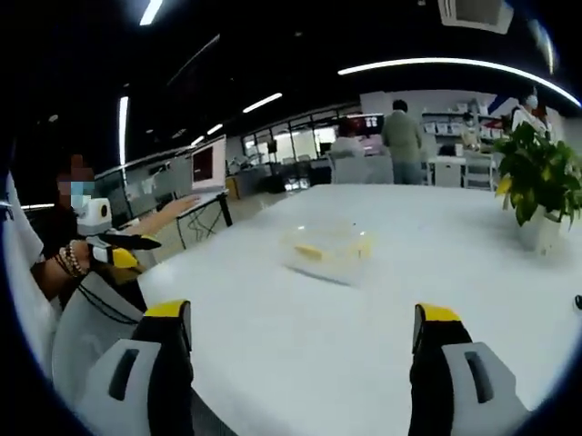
[request] I need the actual distance from the point at [194, 322] to the monitor @ [205, 163], not the on-screen one. [centimeters]
[reply] 75.8
[request] does the container @ [329, 247] sit closer to the lens than the monitor @ [205, 163] does
[reply] Yes.
[request] Pick the nearer of the point at [194, 322] and the point at [287, 202].
[reply] point at [194, 322]
[request] What's the camera depth reading for the point at [397, 216], in centimeters?
[reply] 58.9
[request] I'd like the distance from the camera to the point at [136, 171]. [centimeters]
[reply] 409.9
[request] What's the depth of the point at [387, 290] in this frame, in centimeters?
[reply] 30.3
